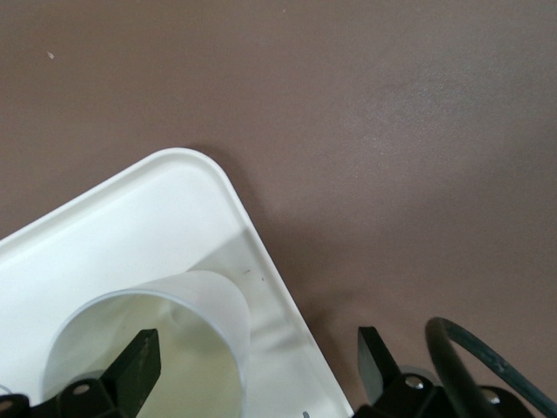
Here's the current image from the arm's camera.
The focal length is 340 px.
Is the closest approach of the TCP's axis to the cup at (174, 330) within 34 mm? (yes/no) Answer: no
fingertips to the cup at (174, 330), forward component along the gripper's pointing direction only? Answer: That'd be 37 mm.
